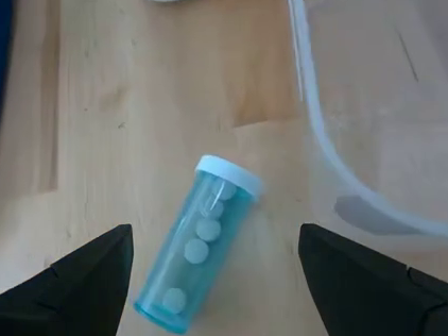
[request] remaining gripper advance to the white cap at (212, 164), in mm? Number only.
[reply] 22
